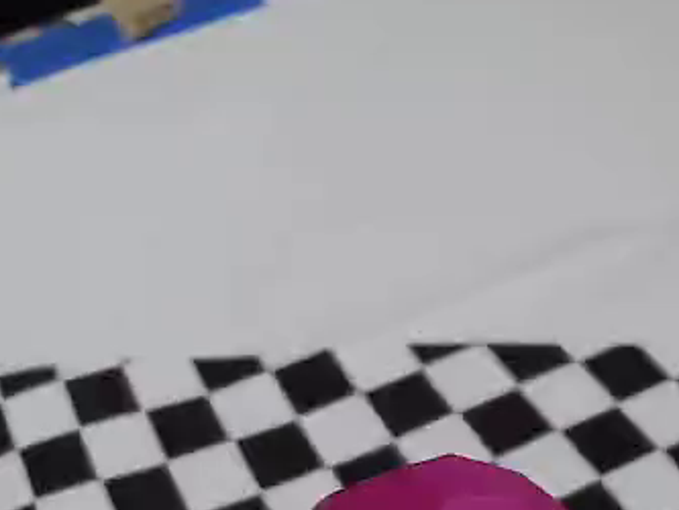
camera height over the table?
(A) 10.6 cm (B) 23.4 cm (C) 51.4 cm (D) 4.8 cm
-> B
